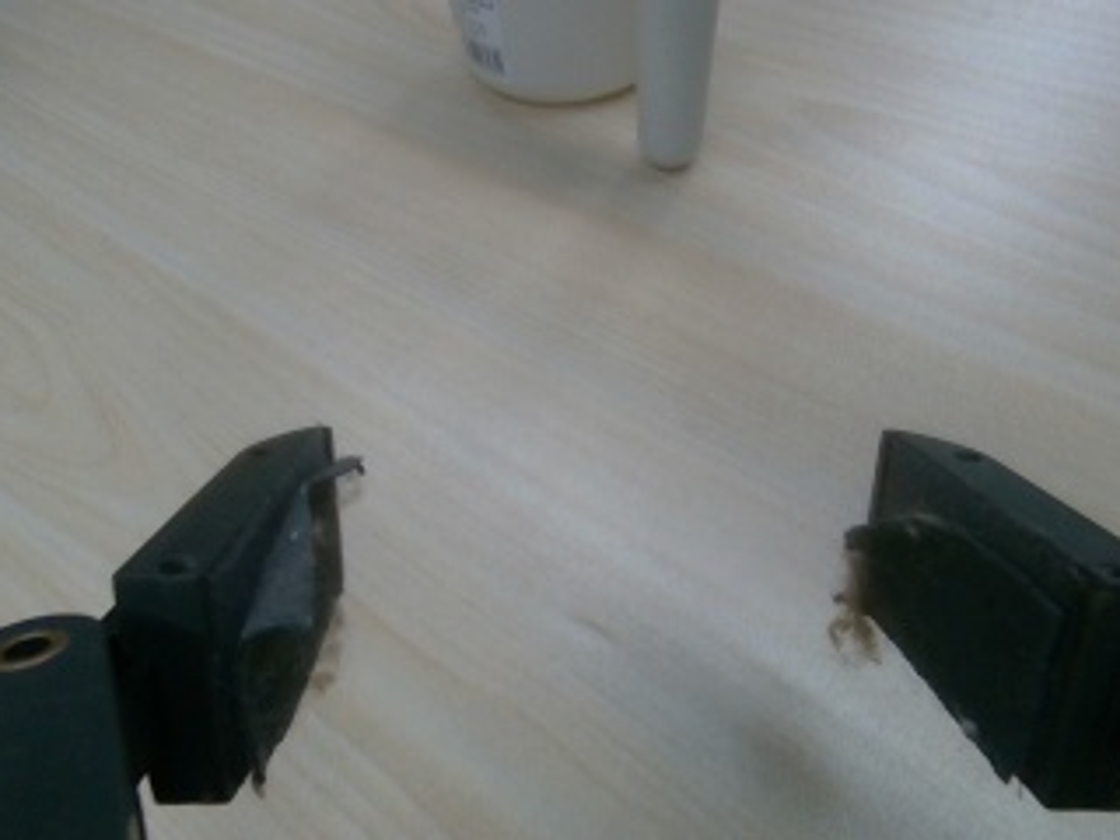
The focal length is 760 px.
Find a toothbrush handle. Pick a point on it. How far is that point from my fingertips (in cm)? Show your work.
Where the fingertips would meet: at (590, 464), depth: about 11.2 cm
Toothbrush handle: at (670, 85), depth: about 18.5 cm
Ahead = object depth - fingertip depth = 18.5 - 11.2 = 7.3 cm
Right of the fingertips: about 2.5 cm
Down from the fingertips: about -8.8 cm
Straight-line distance = sqrt(ahead^2 + right^2 + down^2) = sqrt(7.3^2 + 2.5^2 + (-8.8)^2) = 11.7 cm
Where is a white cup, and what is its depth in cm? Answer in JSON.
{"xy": [554, 50], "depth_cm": 21.3}
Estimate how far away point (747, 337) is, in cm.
17.8
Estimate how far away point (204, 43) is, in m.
0.282
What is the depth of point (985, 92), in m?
0.212
